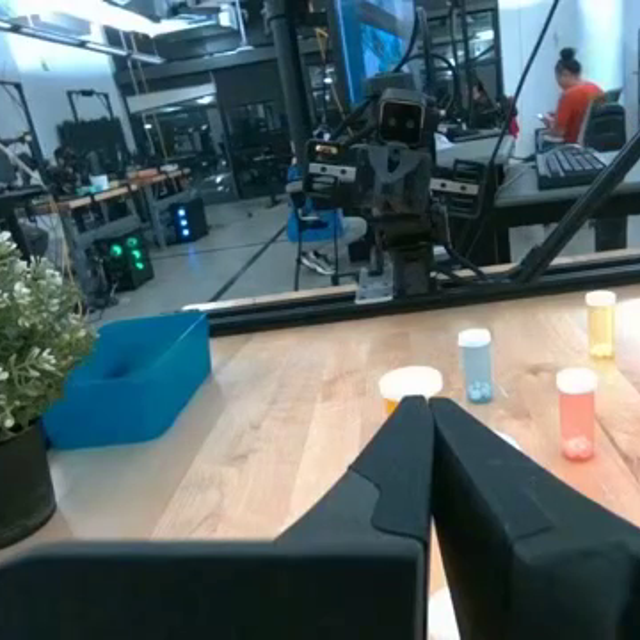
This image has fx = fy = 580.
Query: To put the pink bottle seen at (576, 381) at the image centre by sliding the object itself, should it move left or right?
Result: left
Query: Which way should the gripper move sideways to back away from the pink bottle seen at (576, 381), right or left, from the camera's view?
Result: left
